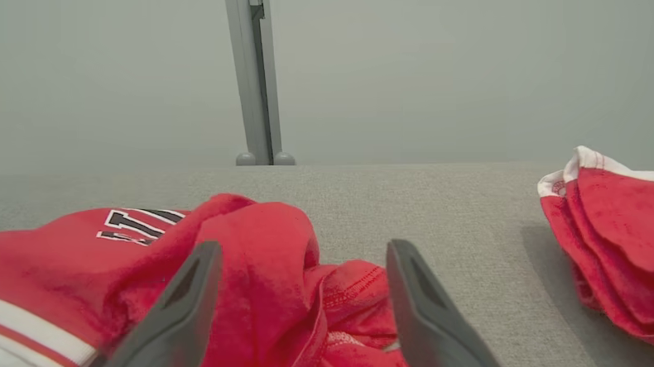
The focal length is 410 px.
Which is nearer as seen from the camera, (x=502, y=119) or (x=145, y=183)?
(x=145, y=183)

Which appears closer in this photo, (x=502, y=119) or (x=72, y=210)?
(x=72, y=210)

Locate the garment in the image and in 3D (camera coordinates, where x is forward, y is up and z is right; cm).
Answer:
[16, 255], at (17.0, -3.2, -13.9)

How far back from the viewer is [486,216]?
333mm

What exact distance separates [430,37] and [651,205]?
0.480 m

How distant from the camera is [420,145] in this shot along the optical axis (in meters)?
0.758

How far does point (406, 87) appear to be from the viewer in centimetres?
70.9

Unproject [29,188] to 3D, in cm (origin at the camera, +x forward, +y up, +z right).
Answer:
(40.1, -0.4, -31.0)

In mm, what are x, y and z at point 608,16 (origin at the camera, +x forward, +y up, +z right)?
(643, 245, 411)

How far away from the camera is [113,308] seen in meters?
0.162

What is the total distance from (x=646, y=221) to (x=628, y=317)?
0.234 ft

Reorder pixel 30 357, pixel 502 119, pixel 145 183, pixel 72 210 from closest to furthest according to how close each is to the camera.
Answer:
pixel 30 357
pixel 72 210
pixel 145 183
pixel 502 119

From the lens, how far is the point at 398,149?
763 millimetres

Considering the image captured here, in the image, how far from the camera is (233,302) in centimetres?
15.2

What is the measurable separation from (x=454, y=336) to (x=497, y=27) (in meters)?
0.681

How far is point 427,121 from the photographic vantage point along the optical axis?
0.737 m

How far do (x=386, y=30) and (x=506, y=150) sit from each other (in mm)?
302

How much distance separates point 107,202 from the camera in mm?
362
